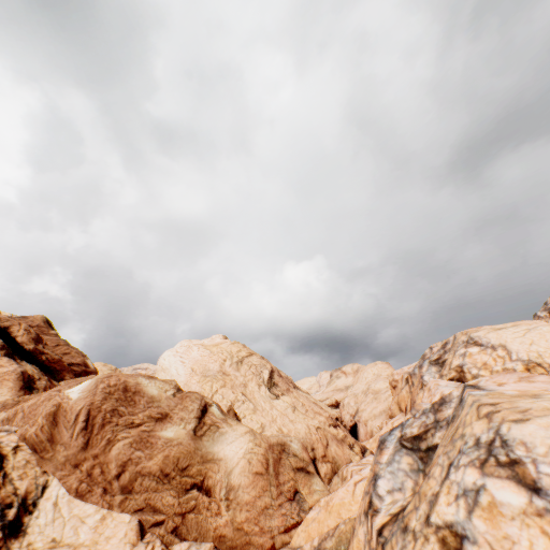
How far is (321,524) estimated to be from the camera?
734 inches

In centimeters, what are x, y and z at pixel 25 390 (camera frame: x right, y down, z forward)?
(-2240, 1074, 3225)

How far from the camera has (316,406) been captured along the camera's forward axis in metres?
32.4

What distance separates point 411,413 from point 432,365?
24914mm

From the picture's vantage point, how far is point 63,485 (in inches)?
752

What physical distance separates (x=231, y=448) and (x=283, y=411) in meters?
8.09

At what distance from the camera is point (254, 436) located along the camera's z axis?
22.2 meters

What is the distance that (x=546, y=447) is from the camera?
546 cm

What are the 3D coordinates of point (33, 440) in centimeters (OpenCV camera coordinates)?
(-1368, 966, 2011)

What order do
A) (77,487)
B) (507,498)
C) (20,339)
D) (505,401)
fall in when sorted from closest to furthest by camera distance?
(507,498), (505,401), (77,487), (20,339)

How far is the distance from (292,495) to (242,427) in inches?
212

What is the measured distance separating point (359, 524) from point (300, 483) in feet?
47.7

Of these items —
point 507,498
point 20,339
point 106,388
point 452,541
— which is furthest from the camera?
point 20,339

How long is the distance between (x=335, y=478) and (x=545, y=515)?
21.6m

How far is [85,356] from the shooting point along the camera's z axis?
46.3 meters

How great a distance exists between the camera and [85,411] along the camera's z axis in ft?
68.8

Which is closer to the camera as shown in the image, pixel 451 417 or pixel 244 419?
pixel 451 417

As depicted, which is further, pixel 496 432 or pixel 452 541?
pixel 496 432

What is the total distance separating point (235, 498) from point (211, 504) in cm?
140

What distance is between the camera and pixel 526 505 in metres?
5.10

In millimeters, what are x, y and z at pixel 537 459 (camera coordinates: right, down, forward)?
(4608, 3251, 5433)

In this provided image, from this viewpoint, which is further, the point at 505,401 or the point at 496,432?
the point at 505,401

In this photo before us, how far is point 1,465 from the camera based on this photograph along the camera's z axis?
18524 mm
